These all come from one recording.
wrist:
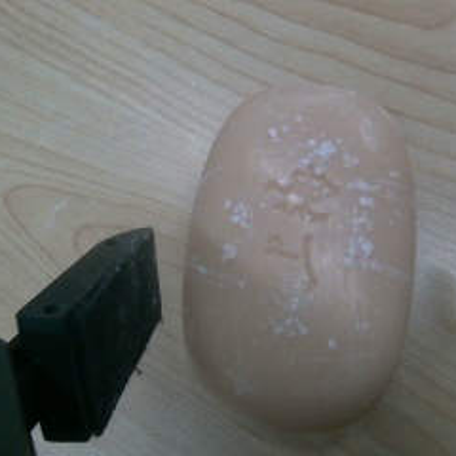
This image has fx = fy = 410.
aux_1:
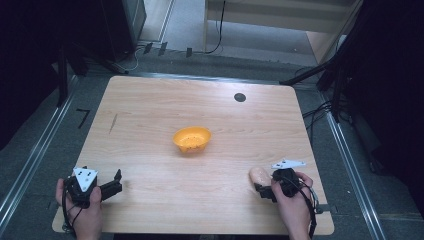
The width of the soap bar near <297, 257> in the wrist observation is five centimetres.
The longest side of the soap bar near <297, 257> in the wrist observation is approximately eight centimetres.
